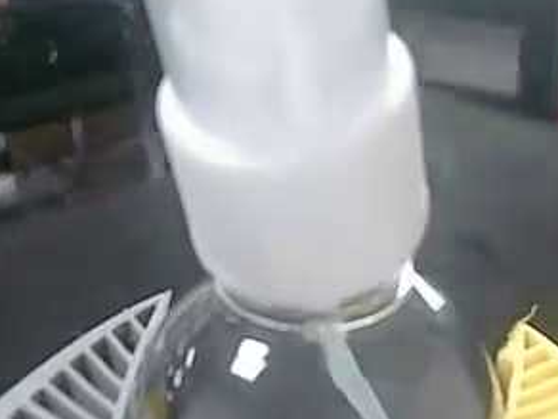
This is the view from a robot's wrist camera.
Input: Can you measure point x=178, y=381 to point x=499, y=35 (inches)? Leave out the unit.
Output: 83.2
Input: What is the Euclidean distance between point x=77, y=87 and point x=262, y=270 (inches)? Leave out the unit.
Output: 69.1
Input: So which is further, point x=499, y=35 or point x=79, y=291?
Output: point x=499, y=35
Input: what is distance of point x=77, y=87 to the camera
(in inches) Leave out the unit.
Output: 70.1
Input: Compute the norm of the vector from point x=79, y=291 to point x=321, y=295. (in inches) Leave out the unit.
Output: 11.0
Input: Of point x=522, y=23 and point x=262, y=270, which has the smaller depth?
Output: point x=262, y=270
